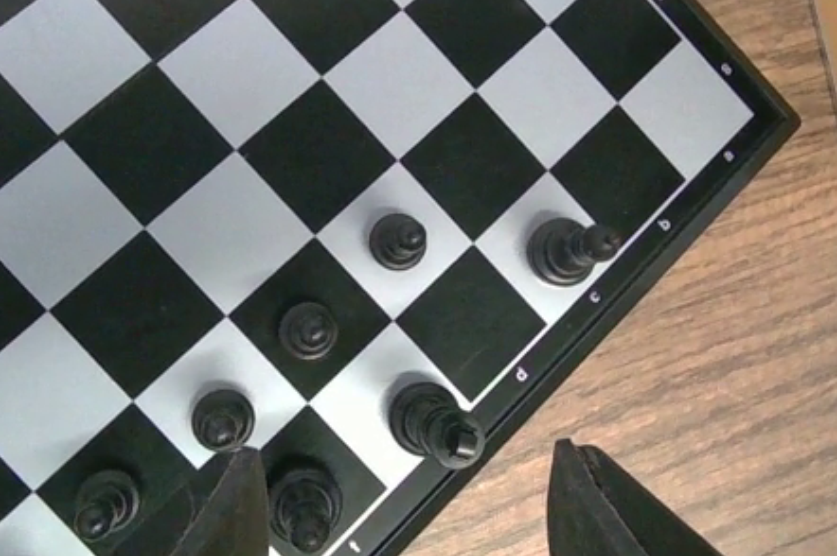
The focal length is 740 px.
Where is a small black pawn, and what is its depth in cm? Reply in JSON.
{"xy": [222, 418], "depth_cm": 18.6}
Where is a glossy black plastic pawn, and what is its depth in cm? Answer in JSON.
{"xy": [563, 248], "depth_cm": 20.1}
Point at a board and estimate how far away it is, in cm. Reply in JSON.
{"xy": [122, 84], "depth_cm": 19.8}
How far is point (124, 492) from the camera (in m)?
0.180
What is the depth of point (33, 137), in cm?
19.2
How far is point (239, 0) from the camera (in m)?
0.207
